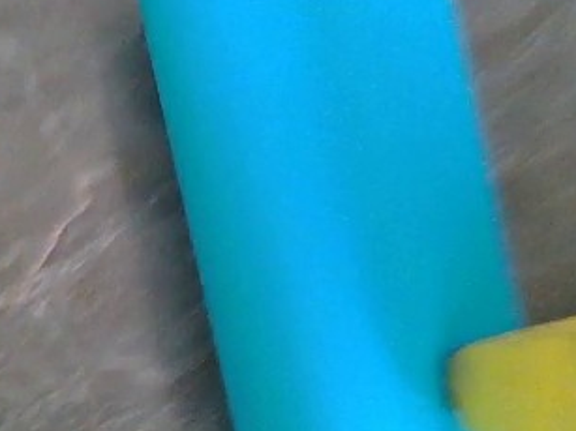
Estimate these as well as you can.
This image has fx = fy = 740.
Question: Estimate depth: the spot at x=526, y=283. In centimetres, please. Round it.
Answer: 19 centimetres.

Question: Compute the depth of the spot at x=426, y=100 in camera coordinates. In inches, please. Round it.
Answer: Estimated at 7 inches.

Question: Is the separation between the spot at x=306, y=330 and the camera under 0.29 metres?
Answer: Yes

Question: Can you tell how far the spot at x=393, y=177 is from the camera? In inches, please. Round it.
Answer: Roughly 7 inches from the viewpoint.

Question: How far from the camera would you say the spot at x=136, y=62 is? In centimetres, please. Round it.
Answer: 14 centimetres from the camera.

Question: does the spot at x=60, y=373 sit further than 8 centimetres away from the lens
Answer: Yes

